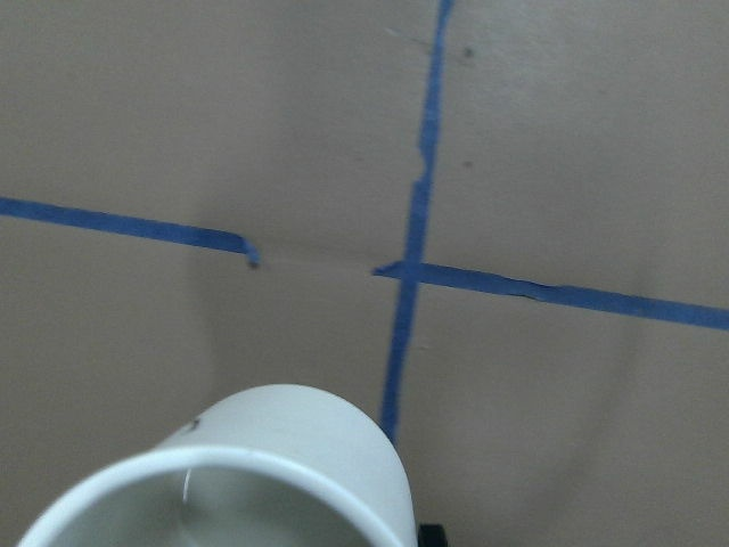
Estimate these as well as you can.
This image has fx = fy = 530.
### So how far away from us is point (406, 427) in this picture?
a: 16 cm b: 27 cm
b

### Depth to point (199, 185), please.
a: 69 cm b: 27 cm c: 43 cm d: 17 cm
b

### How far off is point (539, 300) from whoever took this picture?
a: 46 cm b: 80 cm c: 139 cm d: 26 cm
d

